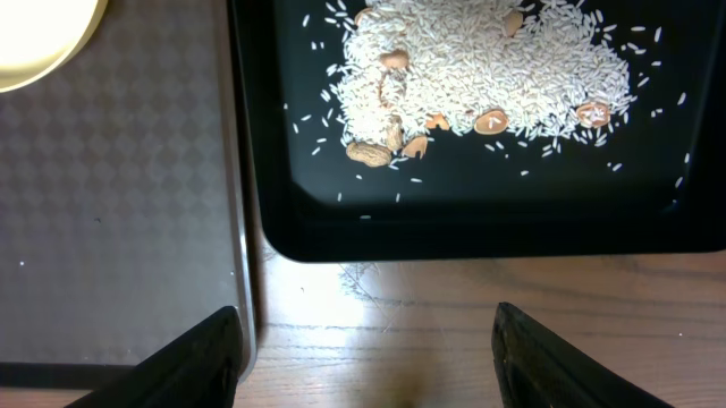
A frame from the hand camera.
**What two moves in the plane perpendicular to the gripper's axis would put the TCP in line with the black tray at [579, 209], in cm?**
Move the gripper 14.1 cm right and 3.1 cm down.

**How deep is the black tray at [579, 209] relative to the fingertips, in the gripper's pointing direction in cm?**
Something like 14.2 cm.

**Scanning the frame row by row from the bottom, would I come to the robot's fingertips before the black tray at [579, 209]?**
Yes.

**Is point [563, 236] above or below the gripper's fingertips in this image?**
Point [563, 236] appears above the gripper's fingertips in the image.

